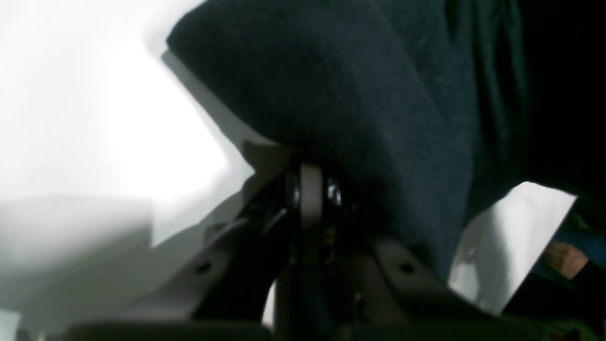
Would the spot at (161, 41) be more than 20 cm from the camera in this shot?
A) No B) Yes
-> A
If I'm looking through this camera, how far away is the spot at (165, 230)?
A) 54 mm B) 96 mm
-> B
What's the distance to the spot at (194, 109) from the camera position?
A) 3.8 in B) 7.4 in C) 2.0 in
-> A
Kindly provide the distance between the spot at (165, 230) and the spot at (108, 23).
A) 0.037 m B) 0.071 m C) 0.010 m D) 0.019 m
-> B
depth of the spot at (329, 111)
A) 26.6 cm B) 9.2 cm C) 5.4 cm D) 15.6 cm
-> B
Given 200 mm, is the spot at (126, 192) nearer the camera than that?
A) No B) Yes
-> B
